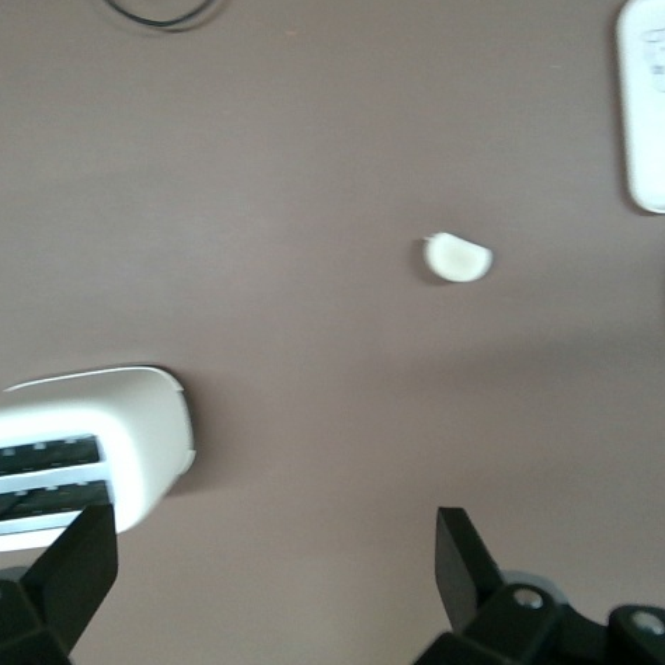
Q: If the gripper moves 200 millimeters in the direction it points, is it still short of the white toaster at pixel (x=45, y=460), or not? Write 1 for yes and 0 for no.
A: 1
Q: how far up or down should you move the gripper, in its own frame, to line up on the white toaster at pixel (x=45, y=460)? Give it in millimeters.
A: down by 85 millimeters
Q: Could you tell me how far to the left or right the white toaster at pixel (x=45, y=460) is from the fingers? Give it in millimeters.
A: left by 236 millimeters
